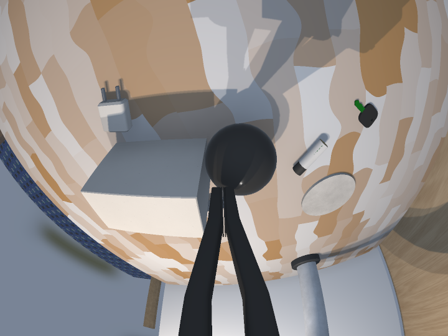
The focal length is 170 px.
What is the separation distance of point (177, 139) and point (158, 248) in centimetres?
31.6

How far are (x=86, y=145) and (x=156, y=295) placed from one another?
176.6 centimetres

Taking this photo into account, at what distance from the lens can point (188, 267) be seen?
46.5 cm

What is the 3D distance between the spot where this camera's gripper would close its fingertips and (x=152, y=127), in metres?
0.111

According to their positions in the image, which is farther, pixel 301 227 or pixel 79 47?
pixel 301 227

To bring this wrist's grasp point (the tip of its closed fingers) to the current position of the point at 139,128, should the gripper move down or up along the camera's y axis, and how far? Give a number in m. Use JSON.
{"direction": "up", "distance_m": 0.065}

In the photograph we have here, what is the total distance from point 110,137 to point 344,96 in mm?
275

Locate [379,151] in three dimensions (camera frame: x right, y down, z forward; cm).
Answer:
(23.3, -2.4, 18.9)

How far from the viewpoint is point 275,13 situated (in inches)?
4.04

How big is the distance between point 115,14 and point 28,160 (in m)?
0.356

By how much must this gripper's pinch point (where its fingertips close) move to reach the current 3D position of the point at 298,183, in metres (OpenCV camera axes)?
(0.104, 0.000, 0.099)

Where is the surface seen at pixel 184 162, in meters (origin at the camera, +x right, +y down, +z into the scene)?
(-0.035, -0.005, 0.153)

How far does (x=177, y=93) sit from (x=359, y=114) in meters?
0.205

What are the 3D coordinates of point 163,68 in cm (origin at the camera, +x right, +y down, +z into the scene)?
(-5.6, -9.1, 13.6)

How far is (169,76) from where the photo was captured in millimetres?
141

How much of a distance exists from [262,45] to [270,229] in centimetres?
29.1

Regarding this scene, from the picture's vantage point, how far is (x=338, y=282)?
0.470 m

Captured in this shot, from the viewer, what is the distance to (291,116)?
0.166 meters

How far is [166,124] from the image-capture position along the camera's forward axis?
0.571 feet

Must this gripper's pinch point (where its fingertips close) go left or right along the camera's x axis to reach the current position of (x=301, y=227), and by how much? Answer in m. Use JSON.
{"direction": "right", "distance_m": 0.152}

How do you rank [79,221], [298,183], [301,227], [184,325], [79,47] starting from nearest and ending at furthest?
[184,325] < [79,47] < [298,183] < [301,227] < [79,221]

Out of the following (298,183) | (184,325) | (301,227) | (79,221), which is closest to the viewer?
(184,325)

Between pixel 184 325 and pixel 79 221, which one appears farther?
pixel 79 221

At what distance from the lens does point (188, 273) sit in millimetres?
515

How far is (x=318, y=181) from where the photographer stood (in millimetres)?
223

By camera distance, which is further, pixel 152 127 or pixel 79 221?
pixel 79 221

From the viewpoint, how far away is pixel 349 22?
0.094 meters
